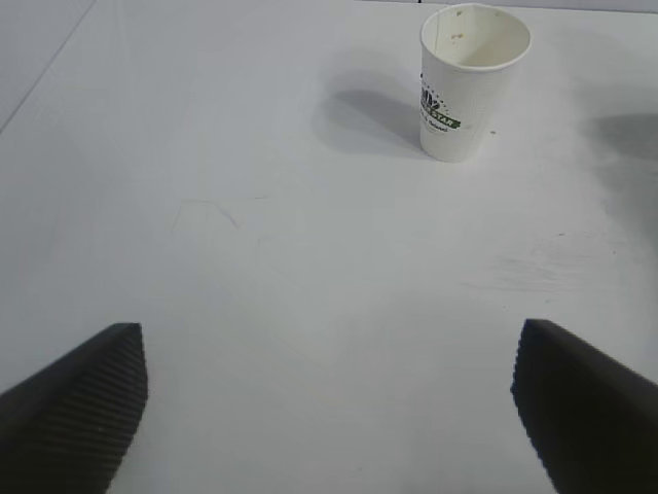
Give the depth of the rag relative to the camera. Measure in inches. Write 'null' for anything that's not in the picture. null
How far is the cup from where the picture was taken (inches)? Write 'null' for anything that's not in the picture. 15.3
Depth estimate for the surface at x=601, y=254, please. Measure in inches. 16.4
